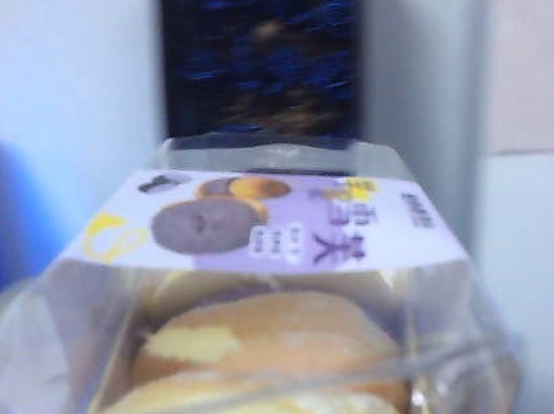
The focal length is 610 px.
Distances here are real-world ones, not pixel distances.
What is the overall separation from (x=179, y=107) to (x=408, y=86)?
10.55 inches

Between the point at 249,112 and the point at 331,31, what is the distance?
0.402 ft

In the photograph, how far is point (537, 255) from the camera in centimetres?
56.4

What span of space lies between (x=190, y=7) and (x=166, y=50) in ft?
0.190

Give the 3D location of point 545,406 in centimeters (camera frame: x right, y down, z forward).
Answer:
(27.8, 20.8, 61.1)

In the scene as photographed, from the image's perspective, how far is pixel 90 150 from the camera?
823 mm

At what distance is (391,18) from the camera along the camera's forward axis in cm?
70.2

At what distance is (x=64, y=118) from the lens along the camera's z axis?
817mm

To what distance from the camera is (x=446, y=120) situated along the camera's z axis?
0.722m

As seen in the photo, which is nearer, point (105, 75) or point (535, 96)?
point (535, 96)

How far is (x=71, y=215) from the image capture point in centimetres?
85.8

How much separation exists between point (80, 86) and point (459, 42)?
471mm

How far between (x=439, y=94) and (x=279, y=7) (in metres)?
0.213

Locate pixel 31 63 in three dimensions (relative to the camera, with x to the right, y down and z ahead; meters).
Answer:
(-0.310, -0.182, 0.804)

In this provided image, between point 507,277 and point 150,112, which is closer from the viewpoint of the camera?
point 507,277

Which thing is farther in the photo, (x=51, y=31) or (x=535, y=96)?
(x=51, y=31)

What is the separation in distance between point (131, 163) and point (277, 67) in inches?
10.31

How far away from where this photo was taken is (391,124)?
29.00 inches

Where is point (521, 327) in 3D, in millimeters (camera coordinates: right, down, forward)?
(244, 121, 591)

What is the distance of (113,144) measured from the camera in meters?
0.815

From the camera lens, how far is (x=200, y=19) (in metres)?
0.676
